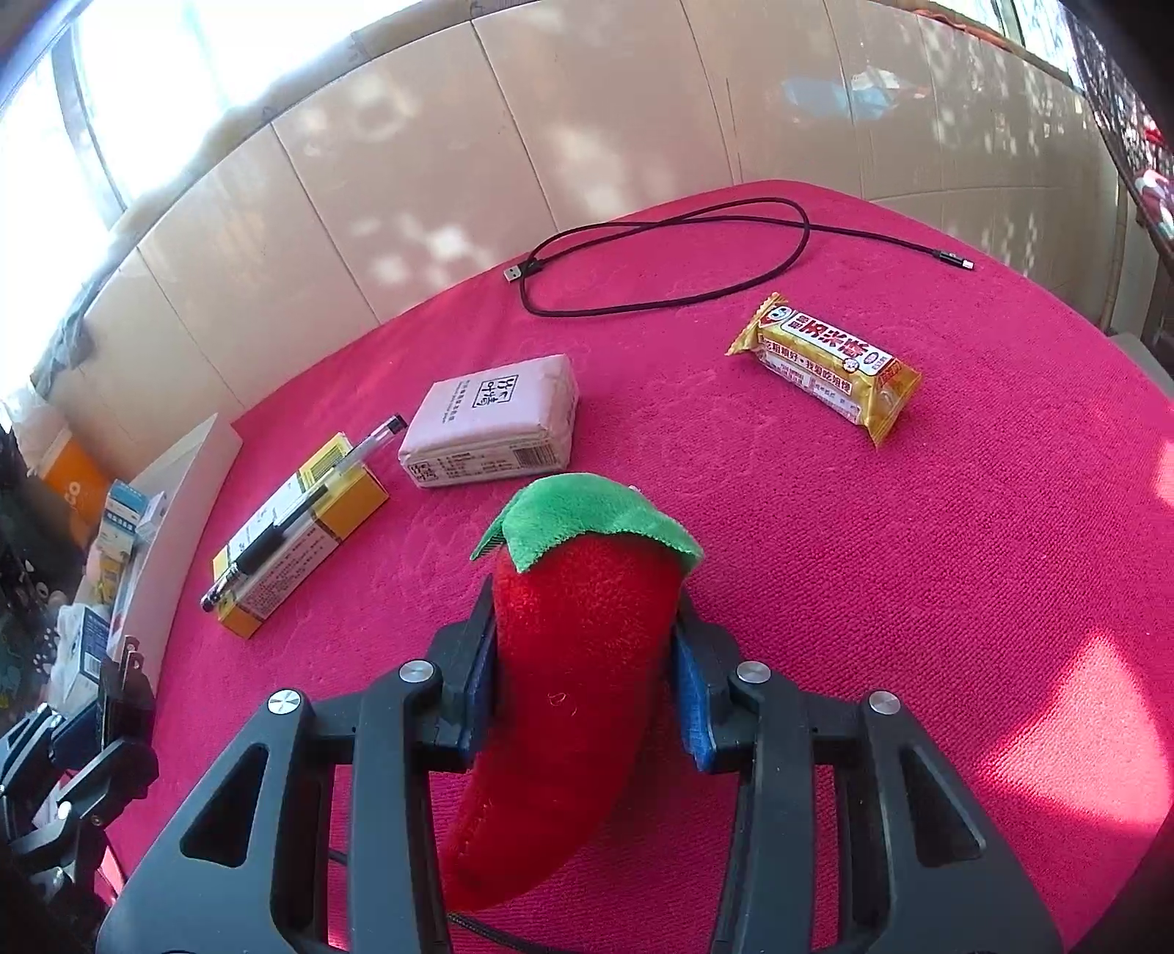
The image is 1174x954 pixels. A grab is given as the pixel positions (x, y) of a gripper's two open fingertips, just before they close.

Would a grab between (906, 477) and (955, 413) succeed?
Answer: No

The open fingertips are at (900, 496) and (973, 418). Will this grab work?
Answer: No

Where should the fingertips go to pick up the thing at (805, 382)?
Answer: [[828, 443], [932, 378]]

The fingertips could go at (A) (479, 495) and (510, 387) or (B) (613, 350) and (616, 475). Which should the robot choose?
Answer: A

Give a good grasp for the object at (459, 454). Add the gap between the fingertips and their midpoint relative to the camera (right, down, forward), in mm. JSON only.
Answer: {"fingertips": [[478, 503], [574, 363]], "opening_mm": 87, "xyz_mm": [-22, -24, 198]}

